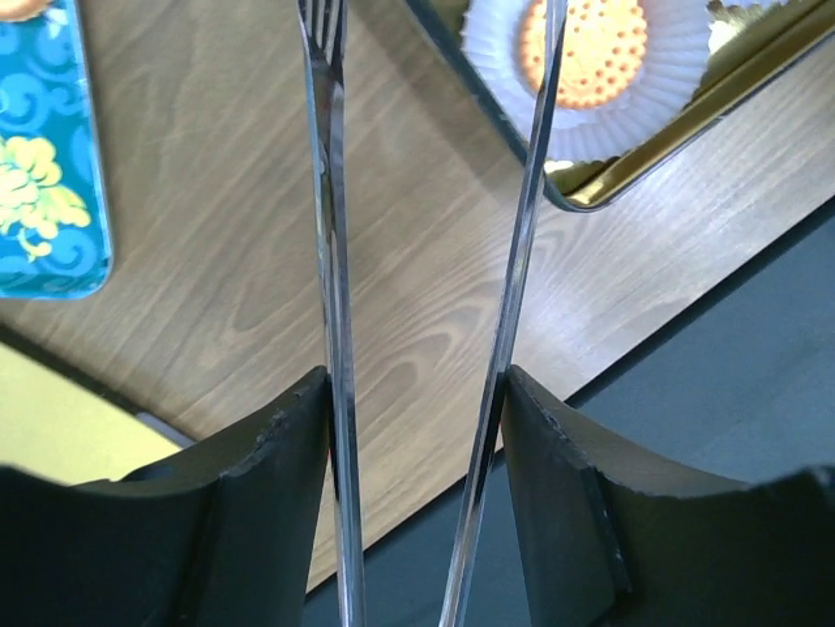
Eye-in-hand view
### Of the two sideways gaps around the gold tray seen at (754, 42), is the gap to the left border the larger one?
yes

### If the camera pans steadily, which direction, right or left, keeps the round orange cookie seen at (604, 48) in view the longest?
right

### Of the two sideways gaps around the round orange cookie seen at (604, 48), is the gap to the left border the larger one?
yes

